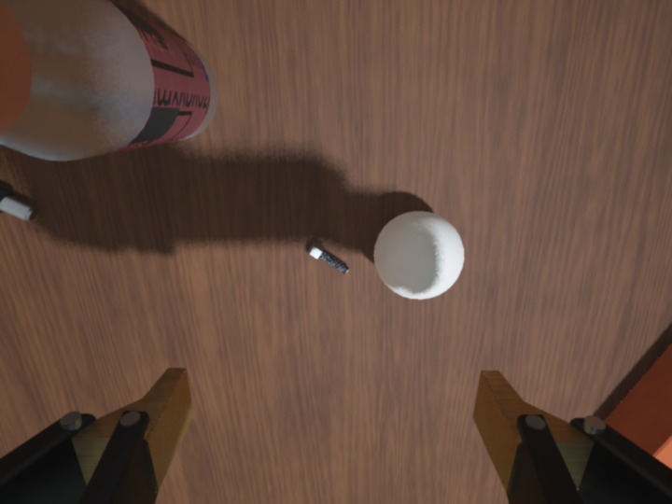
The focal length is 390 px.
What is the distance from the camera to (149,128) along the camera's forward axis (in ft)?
0.39

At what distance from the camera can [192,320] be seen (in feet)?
0.73

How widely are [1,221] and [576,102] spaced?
11.54 inches

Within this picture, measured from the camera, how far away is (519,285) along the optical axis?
0.734ft

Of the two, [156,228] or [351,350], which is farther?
[351,350]

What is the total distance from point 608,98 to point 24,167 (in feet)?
0.94

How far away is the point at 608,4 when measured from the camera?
178mm

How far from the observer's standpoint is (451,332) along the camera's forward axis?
9.14 inches

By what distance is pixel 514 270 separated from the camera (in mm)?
220

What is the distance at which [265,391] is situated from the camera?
0.24 meters

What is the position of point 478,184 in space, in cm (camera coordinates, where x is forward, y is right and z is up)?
(20.3, 7.4, 3.5)

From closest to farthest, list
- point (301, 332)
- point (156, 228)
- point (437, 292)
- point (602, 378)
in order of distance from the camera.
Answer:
point (437, 292)
point (156, 228)
point (301, 332)
point (602, 378)

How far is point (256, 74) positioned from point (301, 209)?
0.219ft

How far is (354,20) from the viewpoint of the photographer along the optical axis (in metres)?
0.18

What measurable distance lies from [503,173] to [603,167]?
5.2 cm

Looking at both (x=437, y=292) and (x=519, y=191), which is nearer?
(x=437, y=292)

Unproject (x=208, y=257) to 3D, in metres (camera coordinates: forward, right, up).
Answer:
(0.210, -0.068, -0.003)
